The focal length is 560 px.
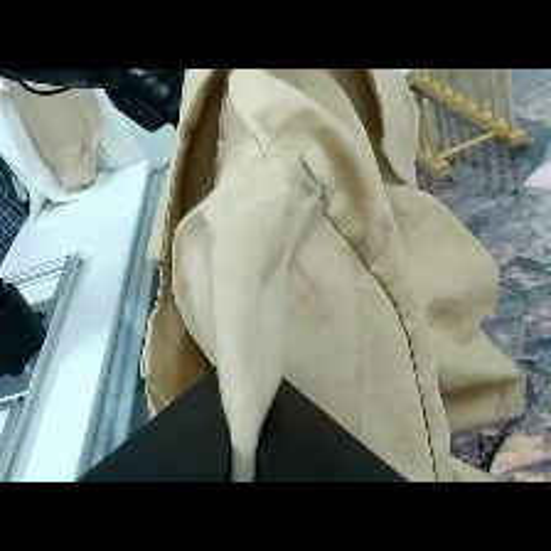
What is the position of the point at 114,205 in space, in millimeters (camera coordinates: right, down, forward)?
(-240, -194, 1088)

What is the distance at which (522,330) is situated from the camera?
51.2 centimetres

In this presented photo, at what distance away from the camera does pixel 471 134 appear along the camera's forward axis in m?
0.825

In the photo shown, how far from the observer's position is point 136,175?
117.4 centimetres

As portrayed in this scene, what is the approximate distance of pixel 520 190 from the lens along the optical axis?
0.677 m

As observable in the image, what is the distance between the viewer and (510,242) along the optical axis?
2.008ft

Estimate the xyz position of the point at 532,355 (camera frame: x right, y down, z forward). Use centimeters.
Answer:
(25.2, 4.3, 48.7)

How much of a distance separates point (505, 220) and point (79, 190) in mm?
884

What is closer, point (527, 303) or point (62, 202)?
point (527, 303)

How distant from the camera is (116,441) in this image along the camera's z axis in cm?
58.3

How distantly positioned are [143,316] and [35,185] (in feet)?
1.994

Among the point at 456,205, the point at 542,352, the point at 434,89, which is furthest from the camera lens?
the point at 434,89

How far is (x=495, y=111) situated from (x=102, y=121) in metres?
0.764

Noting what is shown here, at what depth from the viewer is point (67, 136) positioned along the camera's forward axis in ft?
3.892

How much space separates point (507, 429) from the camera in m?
0.440

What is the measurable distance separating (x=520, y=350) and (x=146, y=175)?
2.776ft

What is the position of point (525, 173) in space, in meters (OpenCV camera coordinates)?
(0.354, -0.164, 0.701)

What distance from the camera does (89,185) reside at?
4.031 ft

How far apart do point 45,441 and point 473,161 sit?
0.648 m

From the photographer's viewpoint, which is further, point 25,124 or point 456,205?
point 25,124

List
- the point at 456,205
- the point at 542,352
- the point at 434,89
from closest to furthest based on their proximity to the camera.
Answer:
1. the point at 542,352
2. the point at 456,205
3. the point at 434,89

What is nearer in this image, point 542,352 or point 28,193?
point 542,352

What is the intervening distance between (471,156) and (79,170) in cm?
80.6
